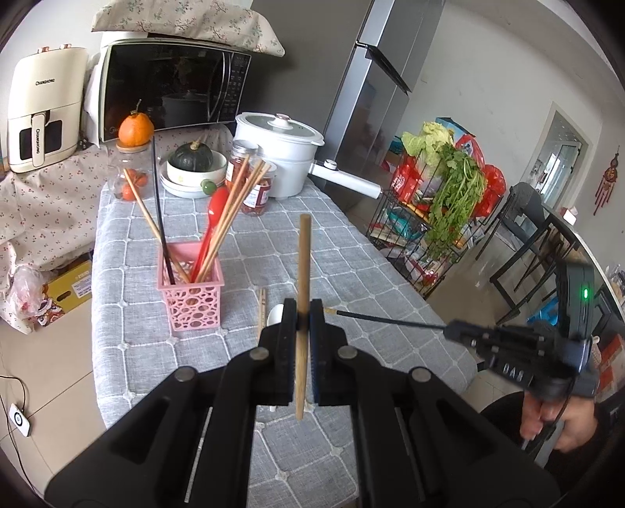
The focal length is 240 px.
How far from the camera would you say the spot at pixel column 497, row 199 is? About 435 mm
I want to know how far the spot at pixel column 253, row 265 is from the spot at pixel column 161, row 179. About 313 mm
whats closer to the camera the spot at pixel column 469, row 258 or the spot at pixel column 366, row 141 The spot at pixel column 366, row 141
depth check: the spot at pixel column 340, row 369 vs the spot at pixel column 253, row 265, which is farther The spot at pixel column 253, row 265
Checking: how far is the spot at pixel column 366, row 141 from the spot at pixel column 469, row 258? About 1303 mm
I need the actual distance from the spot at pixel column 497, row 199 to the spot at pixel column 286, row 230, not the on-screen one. About 525 mm
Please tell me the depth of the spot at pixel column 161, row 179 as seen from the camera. About 477 mm
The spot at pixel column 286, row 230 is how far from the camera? About 533 mm
